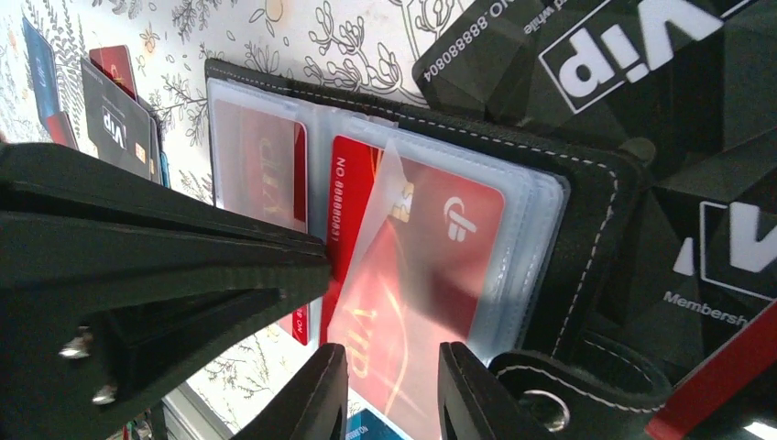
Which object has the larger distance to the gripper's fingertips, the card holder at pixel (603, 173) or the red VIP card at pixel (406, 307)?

The card holder

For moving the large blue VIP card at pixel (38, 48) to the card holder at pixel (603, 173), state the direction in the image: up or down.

Down

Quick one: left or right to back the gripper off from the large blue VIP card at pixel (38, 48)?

Right

